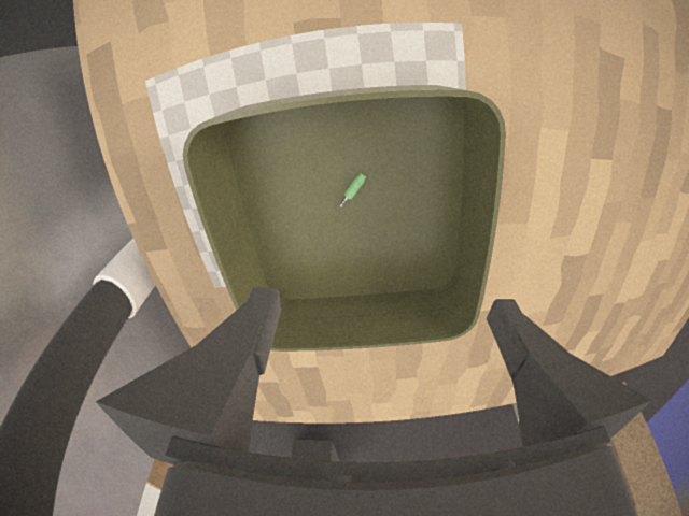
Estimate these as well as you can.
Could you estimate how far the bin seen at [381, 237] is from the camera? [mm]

Roughly 343 millimetres.

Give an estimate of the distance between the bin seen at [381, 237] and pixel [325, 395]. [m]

Straight line: 0.348 metres.

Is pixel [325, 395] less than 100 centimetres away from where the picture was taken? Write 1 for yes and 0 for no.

1

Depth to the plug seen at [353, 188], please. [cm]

Around 30.2 centimetres.

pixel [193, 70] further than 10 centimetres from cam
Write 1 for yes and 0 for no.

1

